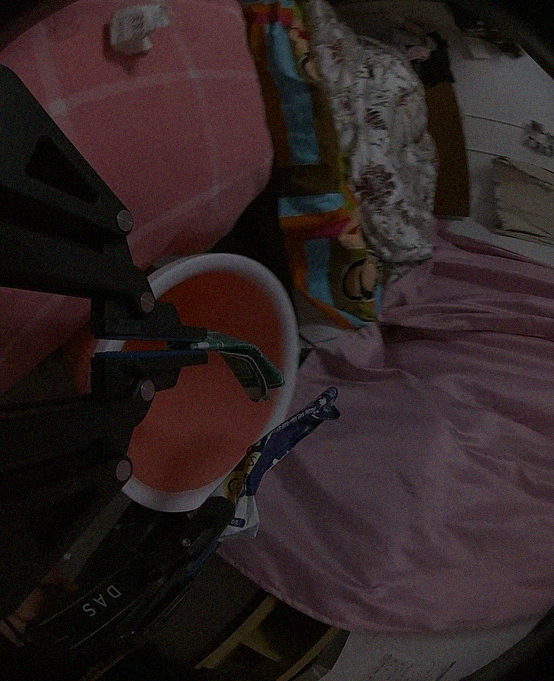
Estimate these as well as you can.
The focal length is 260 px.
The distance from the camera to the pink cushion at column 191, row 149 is fourteen centimetres.
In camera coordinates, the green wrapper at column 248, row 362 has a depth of fourteen centimetres.
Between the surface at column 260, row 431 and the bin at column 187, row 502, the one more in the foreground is the bin at column 187, row 502.
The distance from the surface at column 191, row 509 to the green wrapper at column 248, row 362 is twenty-two centimetres.
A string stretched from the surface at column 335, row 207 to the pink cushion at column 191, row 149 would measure forty-five centimetres.
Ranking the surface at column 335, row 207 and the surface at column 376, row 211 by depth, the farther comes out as the surface at column 376, row 211.
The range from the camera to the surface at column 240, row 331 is thirty-five centimetres.
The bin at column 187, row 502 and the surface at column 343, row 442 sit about thirty-four centimetres from each other.
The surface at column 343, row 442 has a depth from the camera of forty-eight centimetres.
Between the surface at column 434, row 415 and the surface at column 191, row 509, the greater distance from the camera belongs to the surface at column 434, row 415.
